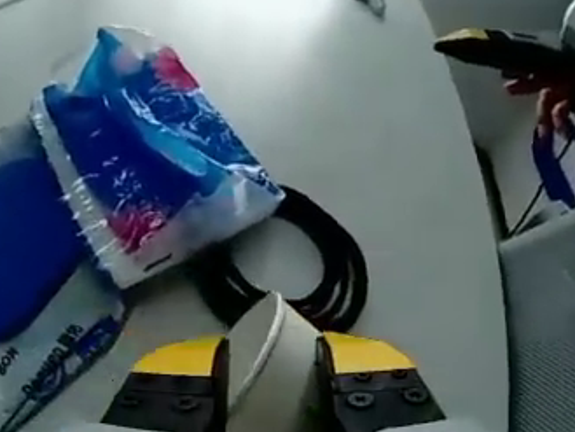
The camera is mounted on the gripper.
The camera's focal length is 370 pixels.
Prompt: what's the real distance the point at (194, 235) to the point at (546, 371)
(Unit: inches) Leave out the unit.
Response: 11.7

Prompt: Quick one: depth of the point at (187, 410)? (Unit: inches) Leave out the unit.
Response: 2.8

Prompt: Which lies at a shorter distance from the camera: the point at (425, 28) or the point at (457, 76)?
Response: point at (425, 28)

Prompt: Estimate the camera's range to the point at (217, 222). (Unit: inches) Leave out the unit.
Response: 6.3

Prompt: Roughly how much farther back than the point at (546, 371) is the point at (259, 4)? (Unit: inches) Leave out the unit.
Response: 9.0

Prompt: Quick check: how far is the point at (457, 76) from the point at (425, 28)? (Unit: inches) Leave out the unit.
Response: 56.2

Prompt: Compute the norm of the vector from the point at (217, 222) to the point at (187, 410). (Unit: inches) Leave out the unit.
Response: 3.9

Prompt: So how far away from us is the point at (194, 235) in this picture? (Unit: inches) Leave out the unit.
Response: 6.1

